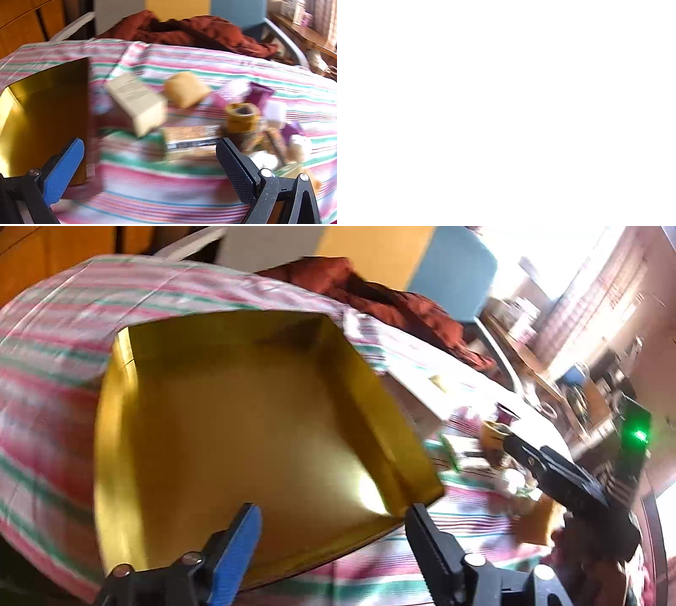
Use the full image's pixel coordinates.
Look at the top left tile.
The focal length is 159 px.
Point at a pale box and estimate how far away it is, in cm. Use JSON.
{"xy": [137, 102], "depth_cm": 21.9}
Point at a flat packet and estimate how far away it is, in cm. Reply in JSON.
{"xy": [191, 138], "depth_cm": 20.9}
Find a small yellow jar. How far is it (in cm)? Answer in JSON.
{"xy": [242, 117], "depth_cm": 19.0}
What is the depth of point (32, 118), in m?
0.28
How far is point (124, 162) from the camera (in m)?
0.21
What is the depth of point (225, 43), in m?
0.49
